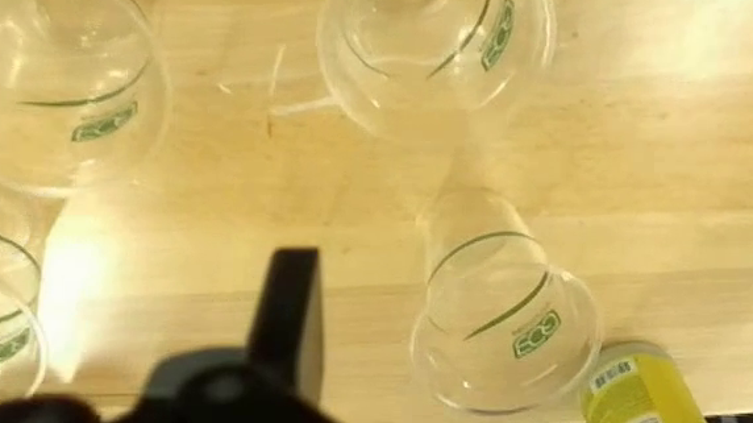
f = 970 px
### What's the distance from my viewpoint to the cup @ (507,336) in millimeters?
604 mm.

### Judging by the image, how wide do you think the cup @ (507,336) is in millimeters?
107 mm.

